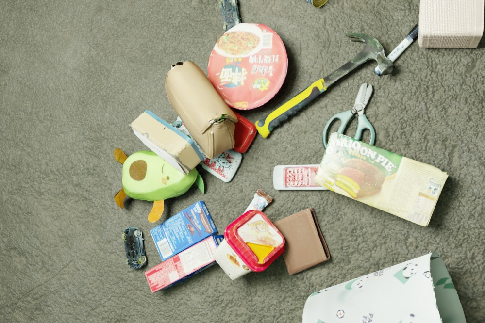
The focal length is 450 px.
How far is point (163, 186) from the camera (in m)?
1.02
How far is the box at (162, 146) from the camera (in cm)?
98.7
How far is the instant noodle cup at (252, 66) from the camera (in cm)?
100.3
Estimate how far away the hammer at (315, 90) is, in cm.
96.2
